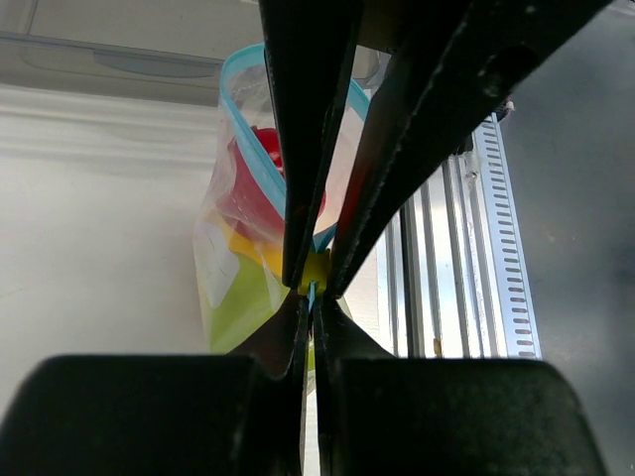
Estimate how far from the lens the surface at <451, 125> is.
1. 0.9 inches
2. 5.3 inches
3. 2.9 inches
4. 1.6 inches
3.
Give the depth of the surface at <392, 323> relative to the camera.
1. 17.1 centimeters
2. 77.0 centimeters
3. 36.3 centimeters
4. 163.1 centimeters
3.
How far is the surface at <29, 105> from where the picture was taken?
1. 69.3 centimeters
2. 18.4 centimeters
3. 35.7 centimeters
3.
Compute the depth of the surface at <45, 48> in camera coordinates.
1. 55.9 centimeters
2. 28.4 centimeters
2.
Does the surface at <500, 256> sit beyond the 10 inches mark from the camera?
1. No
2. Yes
2.
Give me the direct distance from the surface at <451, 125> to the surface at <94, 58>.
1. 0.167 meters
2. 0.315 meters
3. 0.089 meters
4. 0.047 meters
2.
